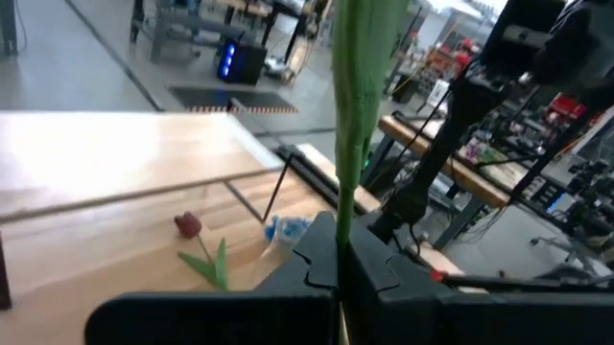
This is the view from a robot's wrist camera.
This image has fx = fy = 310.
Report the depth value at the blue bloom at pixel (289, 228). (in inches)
23.7
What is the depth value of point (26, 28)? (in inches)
105.4
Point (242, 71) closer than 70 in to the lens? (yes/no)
No
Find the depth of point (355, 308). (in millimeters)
77
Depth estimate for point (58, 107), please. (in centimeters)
203.0
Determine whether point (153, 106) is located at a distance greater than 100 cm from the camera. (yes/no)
Yes
